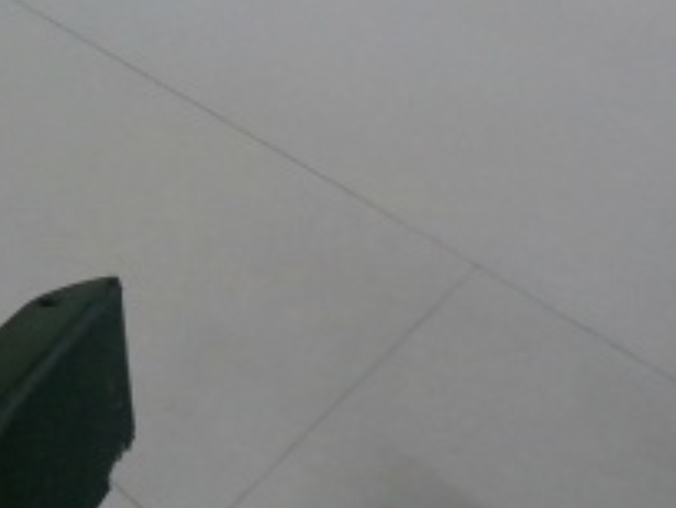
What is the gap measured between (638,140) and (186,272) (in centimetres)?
13.6

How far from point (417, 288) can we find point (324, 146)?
0.188 ft

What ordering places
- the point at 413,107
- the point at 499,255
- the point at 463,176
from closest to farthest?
the point at 499,255 < the point at 463,176 < the point at 413,107

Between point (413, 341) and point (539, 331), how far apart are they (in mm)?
29

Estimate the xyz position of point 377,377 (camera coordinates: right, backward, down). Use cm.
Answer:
(0.8, -15.0, 2.6)

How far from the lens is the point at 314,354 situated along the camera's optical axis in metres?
0.154

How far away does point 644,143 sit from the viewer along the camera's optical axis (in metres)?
0.209

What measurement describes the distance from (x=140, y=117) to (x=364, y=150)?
67mm

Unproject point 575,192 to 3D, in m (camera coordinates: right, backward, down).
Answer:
(0.064, -0.193, -0.016)

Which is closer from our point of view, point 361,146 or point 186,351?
point 186,351

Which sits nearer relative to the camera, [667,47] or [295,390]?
[295,390]

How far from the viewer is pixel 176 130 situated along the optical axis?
208 mm

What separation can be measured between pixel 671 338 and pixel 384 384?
6.7 cm

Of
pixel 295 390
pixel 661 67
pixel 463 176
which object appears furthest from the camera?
pixel 661 67

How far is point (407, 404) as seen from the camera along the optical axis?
146mm

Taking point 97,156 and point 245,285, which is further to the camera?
point 97,156

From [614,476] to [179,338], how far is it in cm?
9.3

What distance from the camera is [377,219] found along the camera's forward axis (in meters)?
0.184

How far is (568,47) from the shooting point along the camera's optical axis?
244mm

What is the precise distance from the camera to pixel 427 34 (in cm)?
24.9

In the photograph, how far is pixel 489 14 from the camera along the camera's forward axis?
26.0 centimetres

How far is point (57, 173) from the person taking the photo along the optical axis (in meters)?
0.193

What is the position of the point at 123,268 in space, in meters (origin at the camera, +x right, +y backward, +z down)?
(-0.051, -0.170, 0.004)
